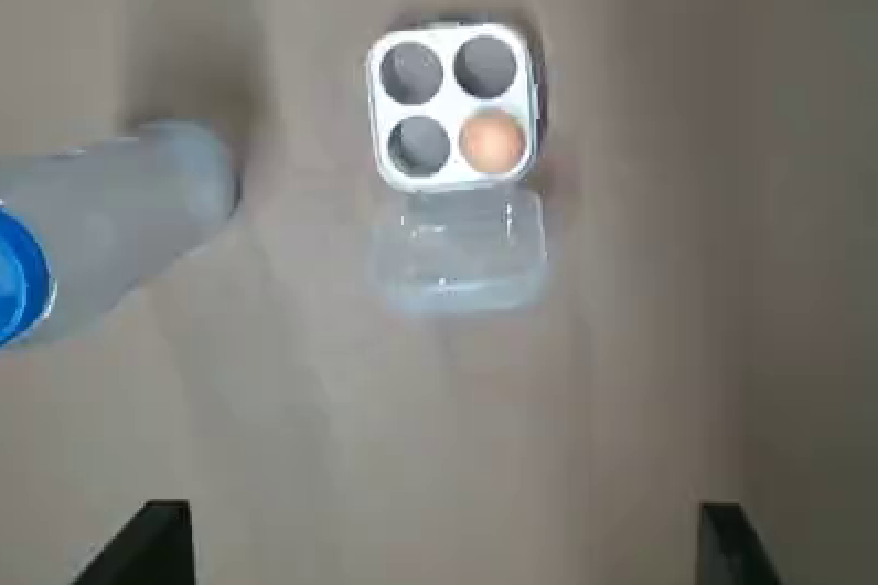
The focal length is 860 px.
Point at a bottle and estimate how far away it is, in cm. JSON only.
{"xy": [27, 250], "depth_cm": 36.1}
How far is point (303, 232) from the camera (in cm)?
59.2
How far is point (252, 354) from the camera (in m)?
0.612
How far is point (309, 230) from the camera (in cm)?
59.2
